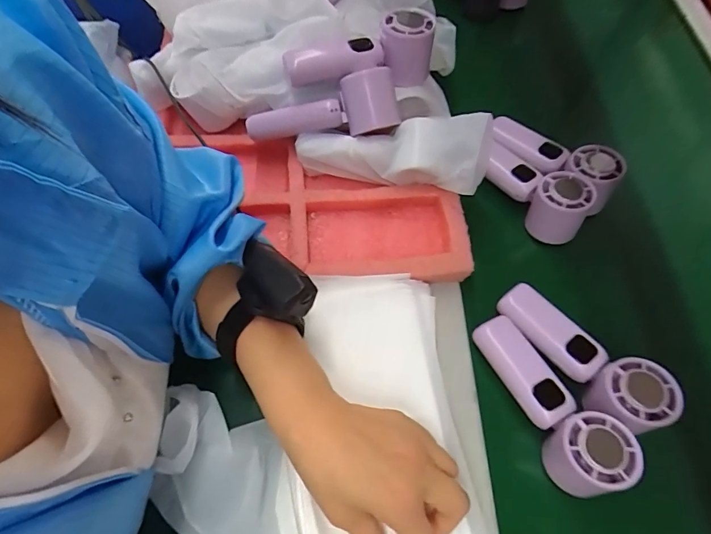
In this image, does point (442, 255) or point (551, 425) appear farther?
point (442, 255)

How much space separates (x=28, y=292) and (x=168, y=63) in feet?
1.137

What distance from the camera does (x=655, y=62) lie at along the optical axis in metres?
0.782

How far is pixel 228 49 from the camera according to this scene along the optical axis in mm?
421

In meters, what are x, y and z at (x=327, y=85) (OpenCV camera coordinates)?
(-0.028, -0.179, 0.403)

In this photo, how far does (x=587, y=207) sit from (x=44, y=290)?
416mm

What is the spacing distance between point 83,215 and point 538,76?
82.7 cm

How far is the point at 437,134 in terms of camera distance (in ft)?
1.280

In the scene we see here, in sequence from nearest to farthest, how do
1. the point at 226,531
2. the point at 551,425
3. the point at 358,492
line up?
the point at 358,492 → the point at 226,531 → the point at 551,425

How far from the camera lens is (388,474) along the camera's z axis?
0.258m

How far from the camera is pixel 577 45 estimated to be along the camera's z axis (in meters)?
0.712

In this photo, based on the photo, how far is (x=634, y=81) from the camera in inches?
32.10

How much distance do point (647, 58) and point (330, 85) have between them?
0.721m

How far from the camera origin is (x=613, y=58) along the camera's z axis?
0.760 m

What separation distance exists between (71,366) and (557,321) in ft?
1.198

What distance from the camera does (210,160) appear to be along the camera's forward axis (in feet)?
1.098

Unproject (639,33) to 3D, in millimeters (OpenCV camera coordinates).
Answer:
(495, -407, 711)

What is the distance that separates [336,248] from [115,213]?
9.83 inches

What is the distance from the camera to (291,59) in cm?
39.4

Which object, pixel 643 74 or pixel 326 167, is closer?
pixel 326 167

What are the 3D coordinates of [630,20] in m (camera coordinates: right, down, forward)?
(0.452, -0.405, 0.671)

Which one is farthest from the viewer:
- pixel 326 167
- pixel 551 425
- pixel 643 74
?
pixel 643 74

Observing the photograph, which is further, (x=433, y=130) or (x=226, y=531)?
(x=433, y=130)
